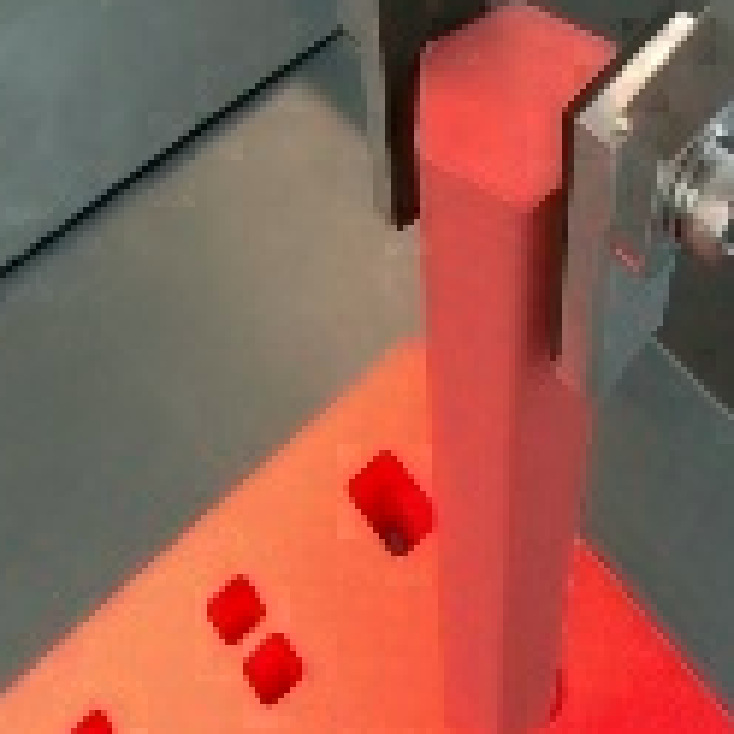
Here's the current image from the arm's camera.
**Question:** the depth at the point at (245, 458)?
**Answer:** 44.8 centimeters

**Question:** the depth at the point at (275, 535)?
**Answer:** 37.1 centimeters

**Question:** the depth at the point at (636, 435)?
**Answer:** 44.4 centimeters

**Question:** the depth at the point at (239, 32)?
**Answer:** 56.1 centimeters

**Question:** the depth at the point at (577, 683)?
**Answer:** 33.3 centimeters

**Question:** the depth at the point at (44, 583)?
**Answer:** 42.3 centimeters

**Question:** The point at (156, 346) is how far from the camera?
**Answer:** 48.4 centimeters

